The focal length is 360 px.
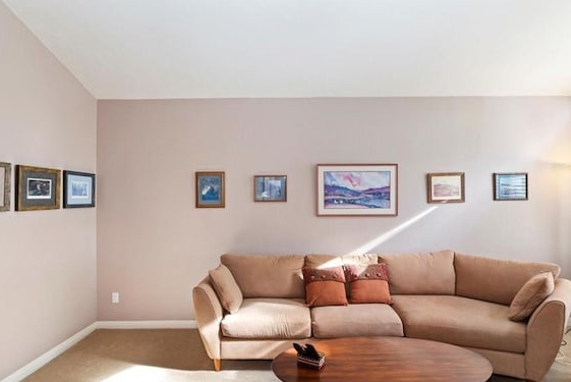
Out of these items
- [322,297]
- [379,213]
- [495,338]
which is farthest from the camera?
[379,213]

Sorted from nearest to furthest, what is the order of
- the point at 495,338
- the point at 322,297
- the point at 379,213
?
the point at 495,338
the point at 322,297
the point at 379,213

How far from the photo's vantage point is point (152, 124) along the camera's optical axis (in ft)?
13.7

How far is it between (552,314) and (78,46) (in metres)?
4.52

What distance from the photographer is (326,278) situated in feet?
11.4

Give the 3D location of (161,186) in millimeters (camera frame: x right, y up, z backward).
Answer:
(-1421, 46, -4155)

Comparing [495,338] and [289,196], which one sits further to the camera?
[289,196]

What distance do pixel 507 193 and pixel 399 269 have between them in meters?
1.60

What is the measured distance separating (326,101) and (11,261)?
11.0ft

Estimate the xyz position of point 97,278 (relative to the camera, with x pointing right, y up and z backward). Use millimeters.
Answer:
(-2157, -1003, -4159)

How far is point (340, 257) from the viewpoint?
381 cm

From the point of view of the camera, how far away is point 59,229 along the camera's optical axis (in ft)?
11.6

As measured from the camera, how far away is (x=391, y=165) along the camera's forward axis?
4109 mm

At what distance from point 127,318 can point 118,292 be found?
311 mm

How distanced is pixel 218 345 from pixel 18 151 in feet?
7.59

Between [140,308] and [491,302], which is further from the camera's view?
[140,308]

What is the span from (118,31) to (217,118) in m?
1.33

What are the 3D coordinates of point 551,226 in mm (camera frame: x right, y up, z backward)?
(3012, -404, -4095)

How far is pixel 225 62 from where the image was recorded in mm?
3592

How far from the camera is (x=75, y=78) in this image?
12.5 feet

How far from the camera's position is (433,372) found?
7.04 feet

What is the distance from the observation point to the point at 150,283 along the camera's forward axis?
4148mm

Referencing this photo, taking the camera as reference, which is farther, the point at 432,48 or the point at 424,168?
the point at 424,168
